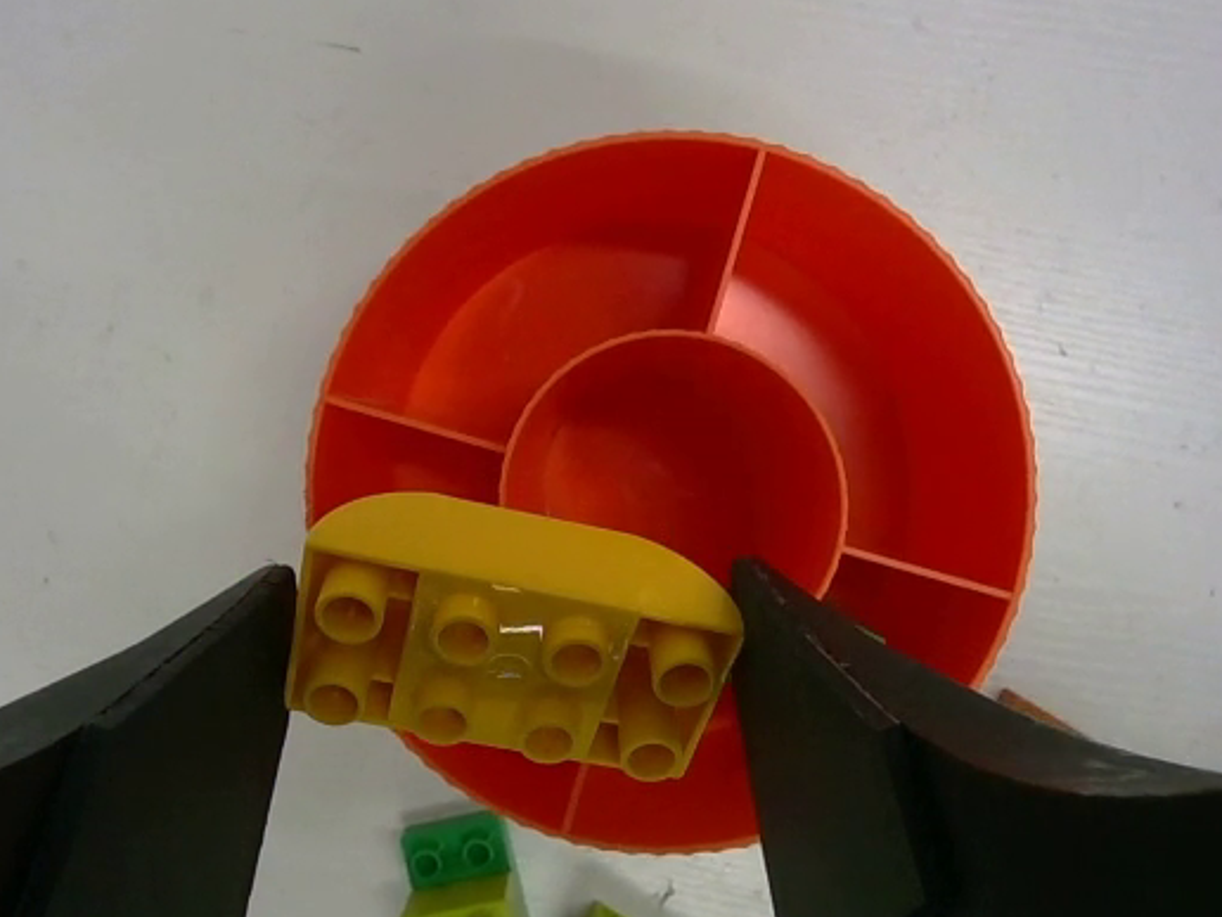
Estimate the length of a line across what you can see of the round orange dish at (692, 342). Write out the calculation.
Physical span ≈ 13.8 cm
Edge pixels: (370, 290), (1030, 453)
Span in the image = sqrt((1030 - 370)^2 + (453 - 290)^2) = 680 px
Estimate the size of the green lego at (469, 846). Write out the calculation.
Physical span ≈ 3.1 cm
Edge pixels: (407, 860), (509, 838)
Span in the image = sqrt((509 - 407)^2 + (860 - 838)^2) = 104 px
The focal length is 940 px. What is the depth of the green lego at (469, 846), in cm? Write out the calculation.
Distance = focal length * physical span / span in the image = 940 * 3.1 / 104 = 28.0 cm
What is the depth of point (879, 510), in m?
0.23
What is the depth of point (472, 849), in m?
0.28
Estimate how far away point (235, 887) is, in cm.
11.6
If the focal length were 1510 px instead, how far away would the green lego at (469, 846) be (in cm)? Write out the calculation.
Distance = focal length * physical span / span in the image = 1510 * 3.1 / 104 = 45.0 cm
